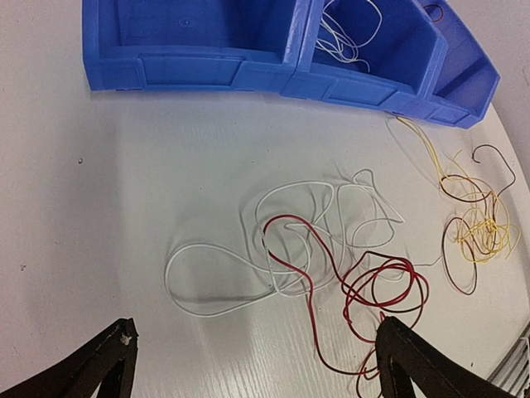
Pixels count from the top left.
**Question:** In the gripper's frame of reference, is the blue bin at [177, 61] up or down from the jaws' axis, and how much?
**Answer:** 3.8 inches up

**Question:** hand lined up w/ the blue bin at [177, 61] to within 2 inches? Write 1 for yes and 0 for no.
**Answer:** 0

